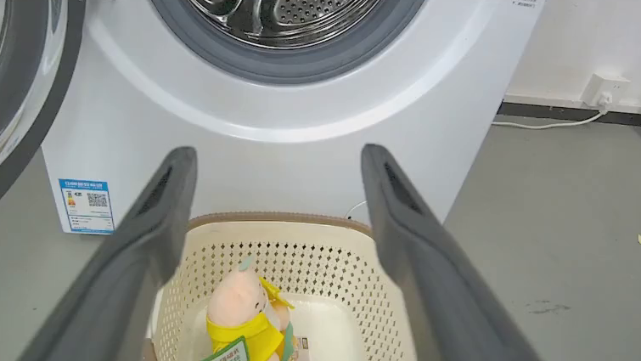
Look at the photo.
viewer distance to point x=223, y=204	619 mm
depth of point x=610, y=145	1197 mm
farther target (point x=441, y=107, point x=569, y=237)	point x=569, y=237
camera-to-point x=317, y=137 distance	562 mm
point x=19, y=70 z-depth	310 mm
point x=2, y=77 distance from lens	319 mm
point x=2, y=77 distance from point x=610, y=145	1392 mm
